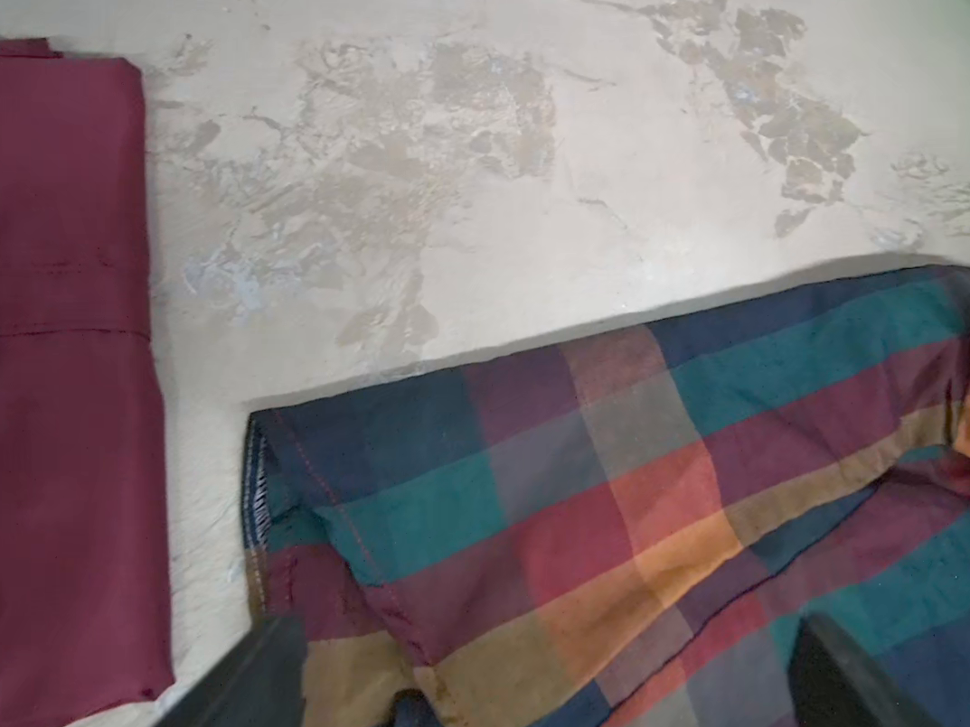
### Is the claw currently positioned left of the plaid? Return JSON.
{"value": true}

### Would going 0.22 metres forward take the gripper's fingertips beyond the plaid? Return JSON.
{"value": true}

